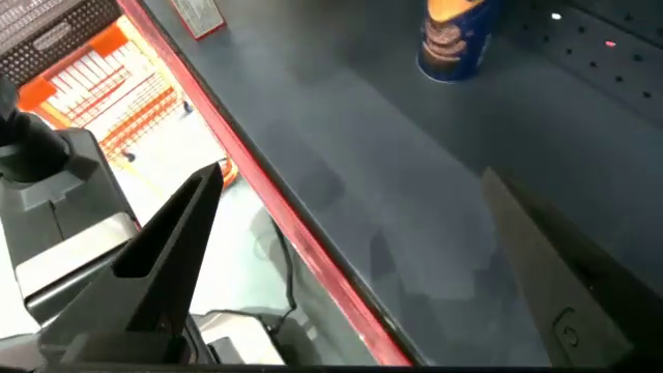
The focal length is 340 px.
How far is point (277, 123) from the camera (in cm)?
37.2
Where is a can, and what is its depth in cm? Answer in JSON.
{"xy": [459, 22], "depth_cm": 29.4}
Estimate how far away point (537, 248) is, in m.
0.091
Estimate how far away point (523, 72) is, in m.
0.361
